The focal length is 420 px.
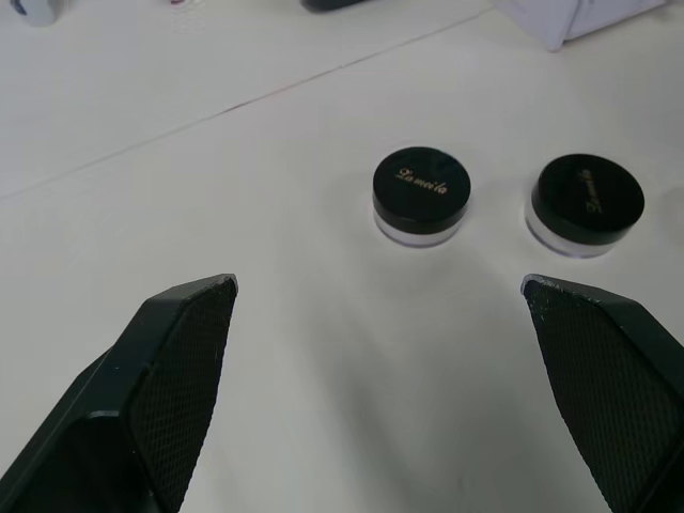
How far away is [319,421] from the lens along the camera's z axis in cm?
19.4

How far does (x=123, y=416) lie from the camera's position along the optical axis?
0.178ft

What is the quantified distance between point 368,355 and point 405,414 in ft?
0.109

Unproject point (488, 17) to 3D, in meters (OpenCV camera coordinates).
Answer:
(0.121, -0.197, 0.344)

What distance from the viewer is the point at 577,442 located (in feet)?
0.257

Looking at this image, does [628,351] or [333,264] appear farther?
[333,264]

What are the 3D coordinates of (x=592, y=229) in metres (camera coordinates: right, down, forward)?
(0.126, -0.013, 0.209)

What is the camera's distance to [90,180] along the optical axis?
29.0 cm

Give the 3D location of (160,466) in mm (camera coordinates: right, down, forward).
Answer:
(-27, 32, 62)

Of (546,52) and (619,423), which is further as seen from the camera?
(546,52)

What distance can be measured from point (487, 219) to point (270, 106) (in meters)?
0.178

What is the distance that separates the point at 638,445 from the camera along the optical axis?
0.063m

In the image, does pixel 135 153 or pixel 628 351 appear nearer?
pixel 628 351

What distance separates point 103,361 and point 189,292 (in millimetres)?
22

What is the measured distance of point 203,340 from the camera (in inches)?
3.10

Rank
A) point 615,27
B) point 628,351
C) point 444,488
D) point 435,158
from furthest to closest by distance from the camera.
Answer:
point 615,27, point 435,158, point 444,488, point 628,351

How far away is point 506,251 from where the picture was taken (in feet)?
0.770

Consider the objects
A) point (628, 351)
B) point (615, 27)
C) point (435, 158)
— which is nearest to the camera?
point (628, 351)

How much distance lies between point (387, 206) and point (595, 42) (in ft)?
0.801

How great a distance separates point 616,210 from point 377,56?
0.703 feet

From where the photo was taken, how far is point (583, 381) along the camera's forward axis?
0.254ft

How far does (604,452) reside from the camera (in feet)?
0.232

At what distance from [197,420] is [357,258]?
6.73 inches
